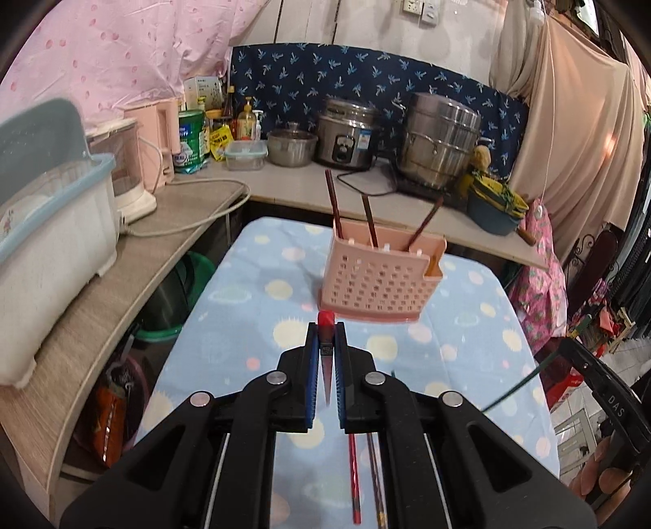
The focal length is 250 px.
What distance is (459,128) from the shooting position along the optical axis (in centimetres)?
62.6

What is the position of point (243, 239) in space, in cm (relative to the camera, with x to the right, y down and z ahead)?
(-18.0, -5.3, 51.9)

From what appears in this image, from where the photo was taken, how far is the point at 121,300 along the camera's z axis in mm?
279

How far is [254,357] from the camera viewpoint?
1.053ft

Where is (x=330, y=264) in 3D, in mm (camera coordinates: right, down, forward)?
(6, 1, 353)

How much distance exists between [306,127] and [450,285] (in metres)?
0.97

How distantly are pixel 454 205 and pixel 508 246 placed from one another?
25.2cm

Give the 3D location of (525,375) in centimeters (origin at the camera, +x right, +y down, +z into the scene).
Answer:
(40.1, 22.4, 34.5)

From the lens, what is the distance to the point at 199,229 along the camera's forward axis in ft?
1.45

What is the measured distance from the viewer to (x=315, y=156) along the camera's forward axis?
2.982 feet

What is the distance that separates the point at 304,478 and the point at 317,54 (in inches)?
51.47

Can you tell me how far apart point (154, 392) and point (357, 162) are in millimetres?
898

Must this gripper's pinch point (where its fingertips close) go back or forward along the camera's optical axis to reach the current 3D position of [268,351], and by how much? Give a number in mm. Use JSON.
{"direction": "forward", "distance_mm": 203}

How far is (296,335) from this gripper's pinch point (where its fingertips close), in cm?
24.7

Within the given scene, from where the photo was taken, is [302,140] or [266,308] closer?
[266,308]

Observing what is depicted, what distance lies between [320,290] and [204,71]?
42.25 inches

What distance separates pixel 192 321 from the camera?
0.34m

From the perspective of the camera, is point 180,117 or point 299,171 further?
point 299,171

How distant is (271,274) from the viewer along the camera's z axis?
1.479ft

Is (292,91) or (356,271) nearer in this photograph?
(356,271)

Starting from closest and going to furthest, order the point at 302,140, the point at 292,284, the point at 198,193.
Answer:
1. the point at 292,284
2. the point at 198,193
3. the point at 302,140

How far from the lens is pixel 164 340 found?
491 mm

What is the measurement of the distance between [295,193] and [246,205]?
144 millimetres

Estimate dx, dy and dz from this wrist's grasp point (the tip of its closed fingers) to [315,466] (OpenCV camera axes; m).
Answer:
(-0.012, 0.202, 0.091)

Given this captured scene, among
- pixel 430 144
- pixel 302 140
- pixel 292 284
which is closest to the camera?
pixel 292 284

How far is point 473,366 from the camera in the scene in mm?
358

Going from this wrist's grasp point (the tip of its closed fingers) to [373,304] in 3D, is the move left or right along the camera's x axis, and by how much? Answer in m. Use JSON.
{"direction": "right", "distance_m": 0.076}
